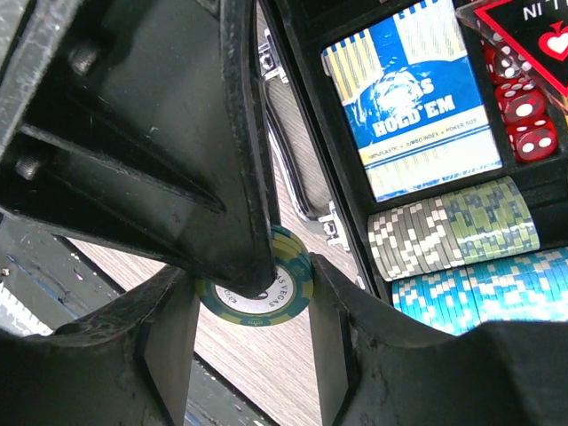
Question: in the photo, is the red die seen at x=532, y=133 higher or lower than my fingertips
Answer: Higher.

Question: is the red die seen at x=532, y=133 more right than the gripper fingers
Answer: Yes.

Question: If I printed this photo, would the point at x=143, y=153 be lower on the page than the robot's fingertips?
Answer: No.

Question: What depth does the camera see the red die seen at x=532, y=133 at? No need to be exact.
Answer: 19 cm.

